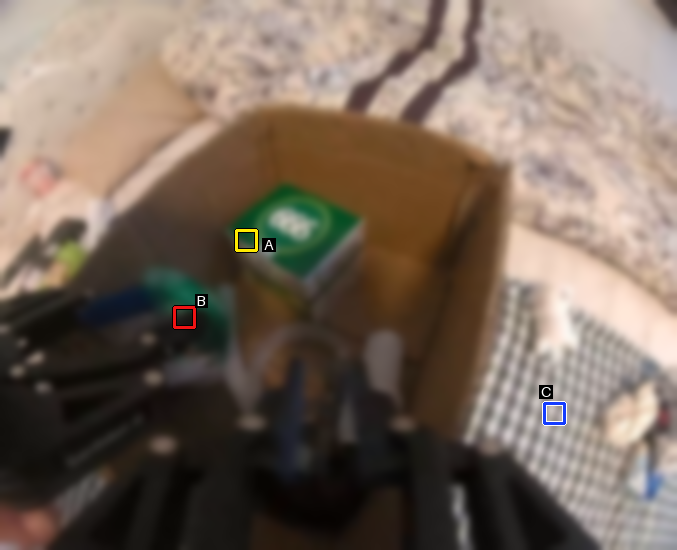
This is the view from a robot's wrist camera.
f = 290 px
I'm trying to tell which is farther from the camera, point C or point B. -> Point C
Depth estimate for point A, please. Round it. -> 22 cm
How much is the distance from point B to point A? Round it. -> 11 cm
